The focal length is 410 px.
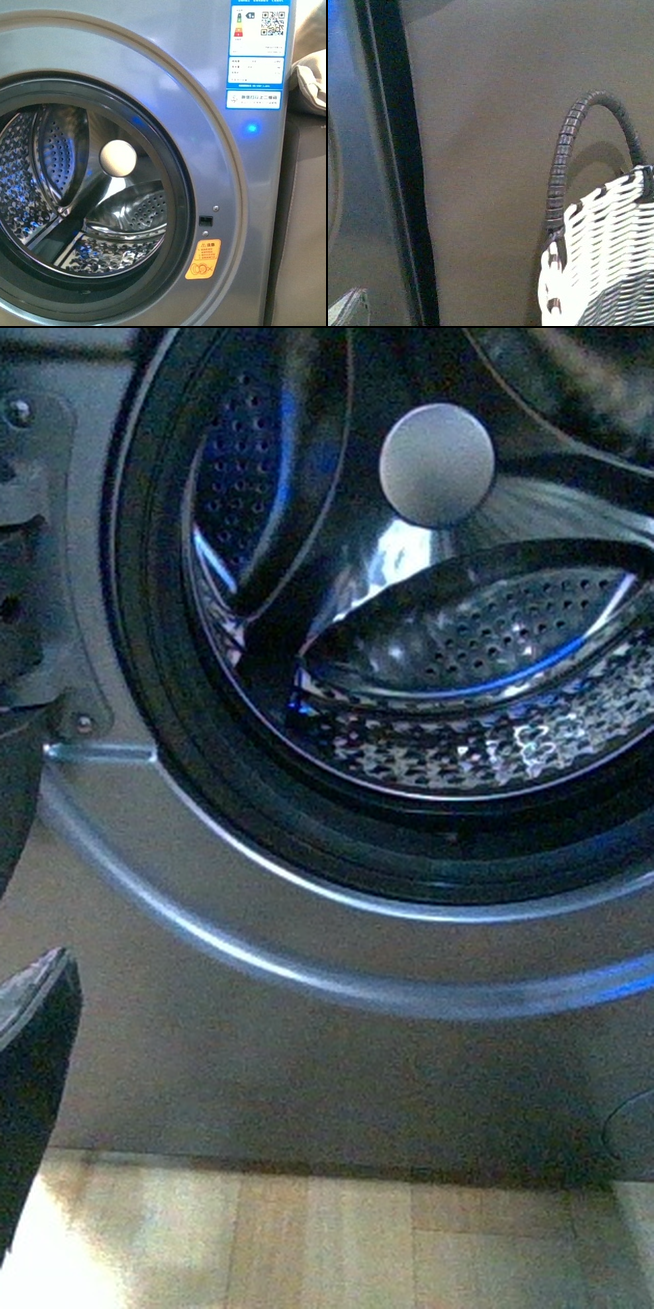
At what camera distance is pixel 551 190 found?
274mm

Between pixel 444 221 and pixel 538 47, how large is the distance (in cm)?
20.4

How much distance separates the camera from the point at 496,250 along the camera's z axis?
45.6 cm

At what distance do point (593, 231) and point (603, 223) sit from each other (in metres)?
0.01

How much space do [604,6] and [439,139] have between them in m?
0.19

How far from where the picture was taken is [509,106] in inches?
15.09

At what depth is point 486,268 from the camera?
46.9cm

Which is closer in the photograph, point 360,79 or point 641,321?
point 360,79

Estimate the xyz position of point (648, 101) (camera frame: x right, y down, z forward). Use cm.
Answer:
(14.0, -5.4, 37.1)

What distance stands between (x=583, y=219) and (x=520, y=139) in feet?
0.36

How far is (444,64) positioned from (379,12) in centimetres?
6.7

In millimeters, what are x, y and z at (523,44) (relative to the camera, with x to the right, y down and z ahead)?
(28, -100, 360)

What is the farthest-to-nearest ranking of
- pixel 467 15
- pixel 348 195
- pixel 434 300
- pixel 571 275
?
1. pixel 434 300
2. pixel 348 195
3. pixel 467 15
4. pixel 571 275

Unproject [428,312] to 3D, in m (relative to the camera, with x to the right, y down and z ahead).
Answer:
(-0.081, 0.192, 0.518)

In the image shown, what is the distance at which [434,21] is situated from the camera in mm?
359

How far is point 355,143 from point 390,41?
97mm

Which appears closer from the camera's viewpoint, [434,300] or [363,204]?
[363,204]

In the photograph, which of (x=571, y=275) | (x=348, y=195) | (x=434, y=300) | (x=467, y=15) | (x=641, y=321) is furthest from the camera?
(x=434, y=300)

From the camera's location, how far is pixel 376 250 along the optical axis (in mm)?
435

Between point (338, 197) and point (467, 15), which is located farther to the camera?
point (338, 197)

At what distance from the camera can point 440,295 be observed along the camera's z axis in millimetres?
495

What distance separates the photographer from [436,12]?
35.6cm

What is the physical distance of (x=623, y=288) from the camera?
0.41 meters
